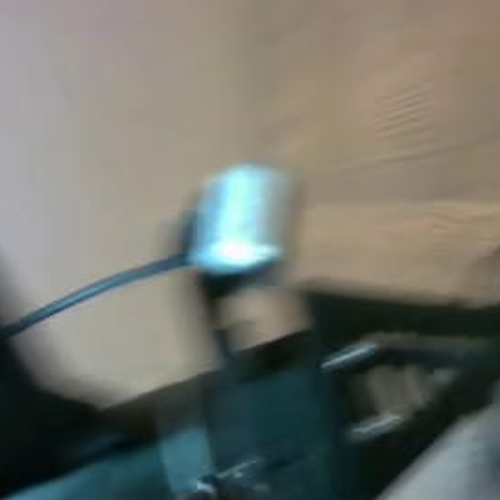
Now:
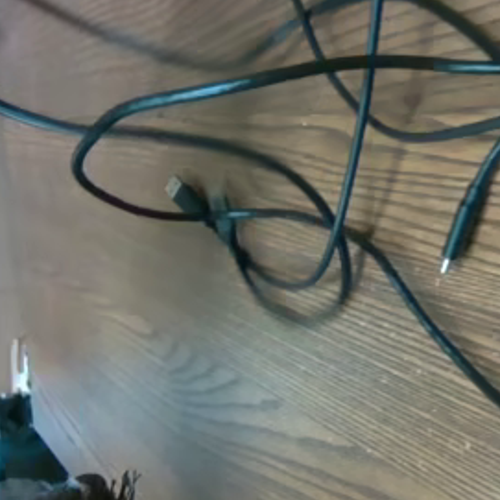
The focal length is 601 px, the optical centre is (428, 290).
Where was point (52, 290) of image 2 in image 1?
hidden
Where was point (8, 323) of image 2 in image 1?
hidden
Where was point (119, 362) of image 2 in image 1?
hidden
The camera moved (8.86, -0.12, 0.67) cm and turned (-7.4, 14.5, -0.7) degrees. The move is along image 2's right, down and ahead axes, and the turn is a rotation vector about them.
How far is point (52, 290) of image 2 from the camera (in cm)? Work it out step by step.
Same point in image 1: hidden, so can't triangulate
Depth ~ 68.6 cm
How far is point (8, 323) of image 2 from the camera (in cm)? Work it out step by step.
Same point in image 1: hidden, so can't triangulate
Depth ~ 80.9 cm
